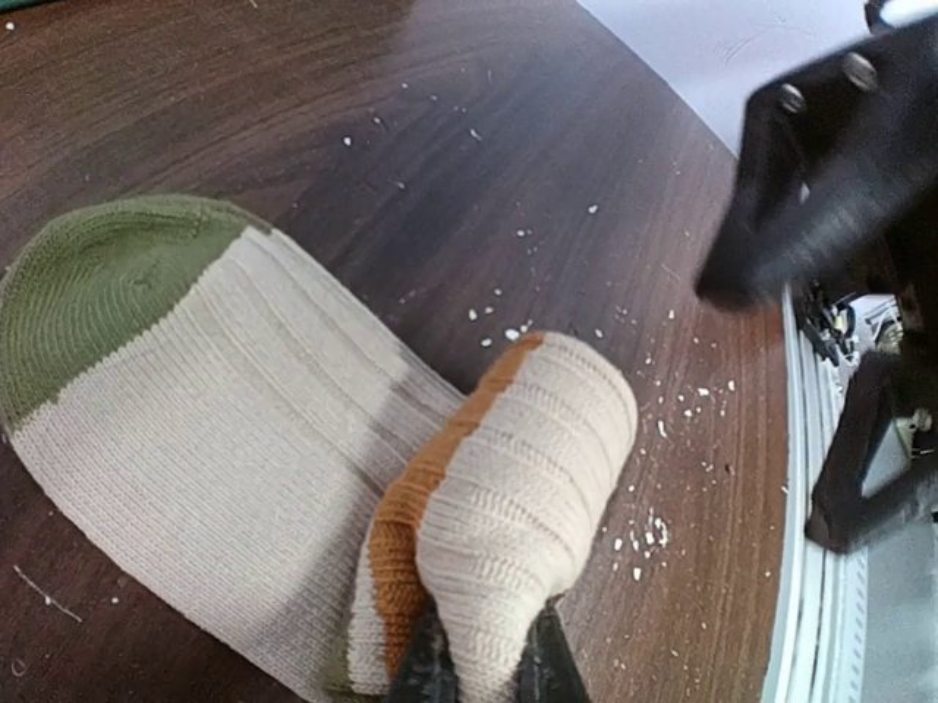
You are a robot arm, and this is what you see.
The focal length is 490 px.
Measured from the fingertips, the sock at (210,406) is 74 millimetres away.
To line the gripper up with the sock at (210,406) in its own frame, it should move 60 millimetres to the left and 38 millimetres up.
